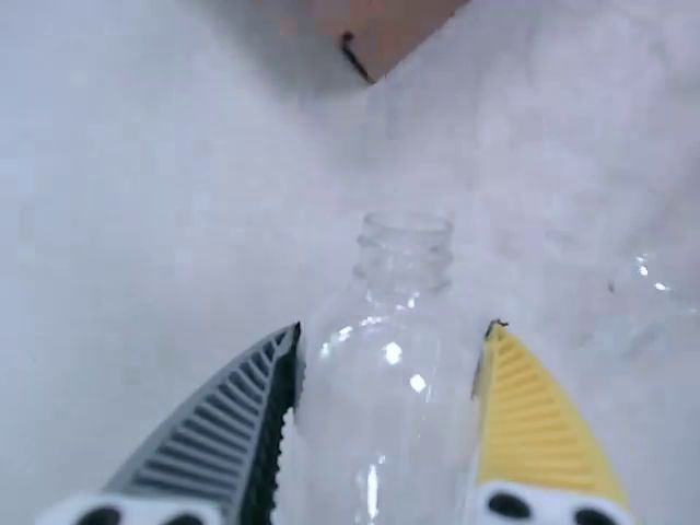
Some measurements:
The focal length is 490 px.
For point (678,410) versus point (39,26), the deeper object is point (39,26).
Judging by eye, point (206,188) is 23 cm from the camera.
From the viewpoint of this photo, point (34,272) is 26 cm away.
The actual distance between point (60,364) and point (39,26) is close to 17 cm.
From the lens, point (60,364) is about 26 cm away.
In the real scene, point (381,84) and point (34,272) are separated by 20 cm, point to point.
